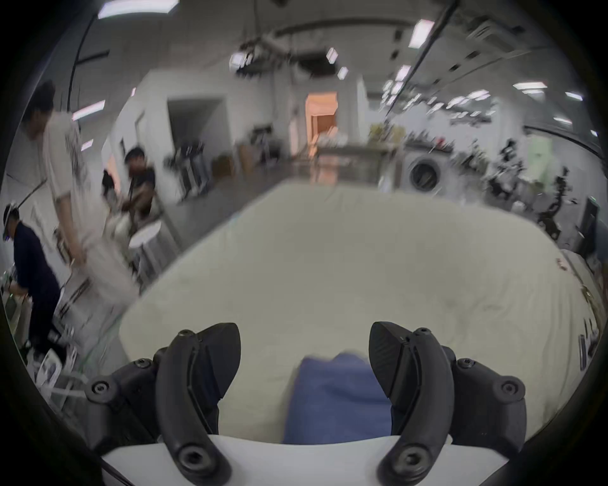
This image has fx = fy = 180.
Depth comparison of pixel (303, 109) and pixel (206, 103): the farther is pixel (303, 109).
From the viewpoint, pixel (259, 193) is farther than pixel (188, 218) by approximately 0.48 meters.
Judging by eye, pixel (380, 259) is 0.46 meters from the camera.
Looking through the camera, pixel (347, 124) is about 5.44 meters away.
From the viewpoint of this photo, pixel (174, 124) is 4.16 meters away.
The distance separating pixel (347, 124) and pixel (188, 218) is roughly 5.96 meters.
The actual distance between pixel (174, 124) and pixel (259, 193) is close to 5.06 meters.
